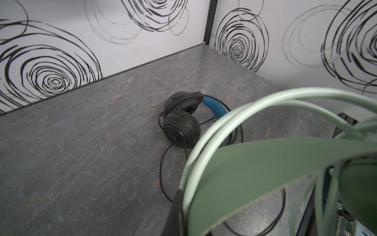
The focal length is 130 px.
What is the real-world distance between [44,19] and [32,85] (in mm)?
196

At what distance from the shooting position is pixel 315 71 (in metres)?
0.524

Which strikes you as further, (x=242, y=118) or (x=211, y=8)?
(x=211, y=8)

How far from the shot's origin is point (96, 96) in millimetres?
457

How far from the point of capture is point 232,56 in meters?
0.766

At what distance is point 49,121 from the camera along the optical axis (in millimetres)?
383

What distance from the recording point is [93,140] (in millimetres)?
362

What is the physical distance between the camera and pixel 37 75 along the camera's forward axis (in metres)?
0.420

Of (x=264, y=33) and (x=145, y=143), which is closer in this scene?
(x=145, y=143)

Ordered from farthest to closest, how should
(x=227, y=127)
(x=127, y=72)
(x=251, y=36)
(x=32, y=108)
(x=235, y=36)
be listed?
(x=235, y=36), (x=251, y=36), (x=127, y=72), (x=32, y=108), (x=227, y=127)

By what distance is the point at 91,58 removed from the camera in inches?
19.38

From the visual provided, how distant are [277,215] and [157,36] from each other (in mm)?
732

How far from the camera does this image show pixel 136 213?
0.907ft

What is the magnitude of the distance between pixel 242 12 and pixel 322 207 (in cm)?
76.5

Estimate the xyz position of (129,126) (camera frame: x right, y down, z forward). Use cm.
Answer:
(-17.4, 1.9, 39.9)

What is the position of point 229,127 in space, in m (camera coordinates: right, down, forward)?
(0.025, 0.004, 0.079)

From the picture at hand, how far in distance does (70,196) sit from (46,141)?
169mm

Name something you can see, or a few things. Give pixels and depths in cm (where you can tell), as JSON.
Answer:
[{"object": "table", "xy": [81, 153], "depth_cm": 33.9}, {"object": "green headset", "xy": [265, 173]}, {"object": "black headset", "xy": [181, 126], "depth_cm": 30.7}]
